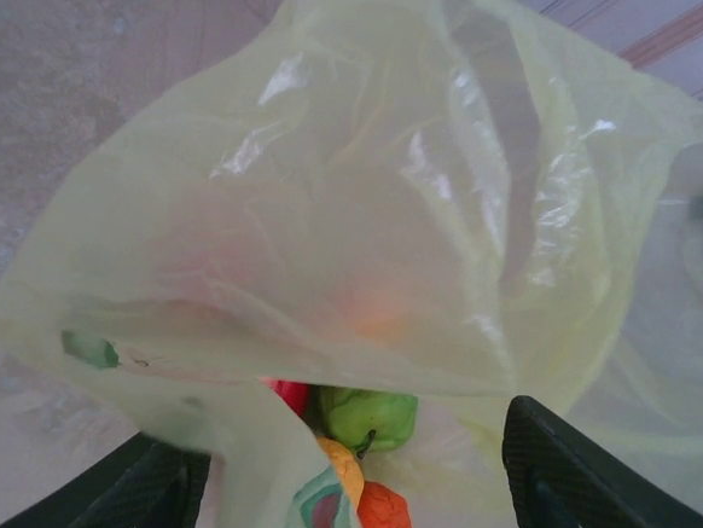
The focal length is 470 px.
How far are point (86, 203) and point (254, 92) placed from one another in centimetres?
14.8

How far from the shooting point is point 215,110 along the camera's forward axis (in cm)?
34.1

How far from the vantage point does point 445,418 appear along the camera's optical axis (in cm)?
41.3

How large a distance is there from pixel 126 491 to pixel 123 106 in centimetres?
31.6

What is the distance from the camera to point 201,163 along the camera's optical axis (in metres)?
0.319

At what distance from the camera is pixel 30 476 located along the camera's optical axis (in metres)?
0.237

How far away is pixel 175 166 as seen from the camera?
1.030 ft

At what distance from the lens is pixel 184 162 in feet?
1.038

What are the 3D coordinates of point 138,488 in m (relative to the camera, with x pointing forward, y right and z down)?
(0.069, -0.032, 0.033)

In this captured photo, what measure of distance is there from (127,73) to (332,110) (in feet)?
0.490

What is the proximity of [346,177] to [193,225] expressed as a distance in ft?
0.375

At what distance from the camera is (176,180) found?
310 mm

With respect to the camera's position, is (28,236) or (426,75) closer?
(28,236)

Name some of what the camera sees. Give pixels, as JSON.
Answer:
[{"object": "fruits", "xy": [372, 416]}, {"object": "plastic bag", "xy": [367, 213]}]

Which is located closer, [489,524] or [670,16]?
[489,524]

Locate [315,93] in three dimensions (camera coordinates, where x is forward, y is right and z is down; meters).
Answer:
(0.368, -0.028, -0.134)

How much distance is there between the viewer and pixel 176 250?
29.0cm

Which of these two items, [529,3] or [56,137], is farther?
[529,3]
